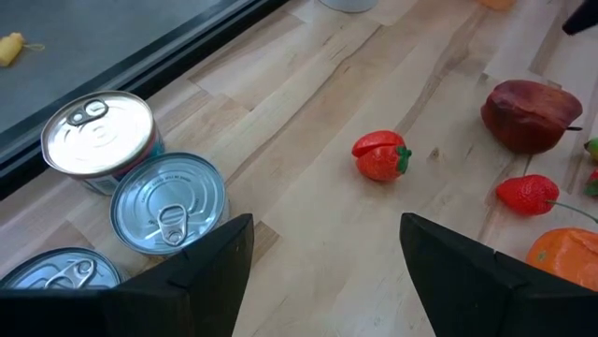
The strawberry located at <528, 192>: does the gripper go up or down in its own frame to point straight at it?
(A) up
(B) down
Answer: (B) down
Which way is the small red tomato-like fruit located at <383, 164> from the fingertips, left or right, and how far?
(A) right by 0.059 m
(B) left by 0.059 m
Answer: (A) right by 0.059 m
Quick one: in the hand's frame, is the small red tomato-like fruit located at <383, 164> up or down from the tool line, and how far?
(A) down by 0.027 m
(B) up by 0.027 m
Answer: (A) down by 0.027 m
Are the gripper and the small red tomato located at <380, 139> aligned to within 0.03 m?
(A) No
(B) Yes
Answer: (A) No
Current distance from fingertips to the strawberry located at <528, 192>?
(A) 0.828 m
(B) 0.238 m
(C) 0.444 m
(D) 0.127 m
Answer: (B) 0.238 m
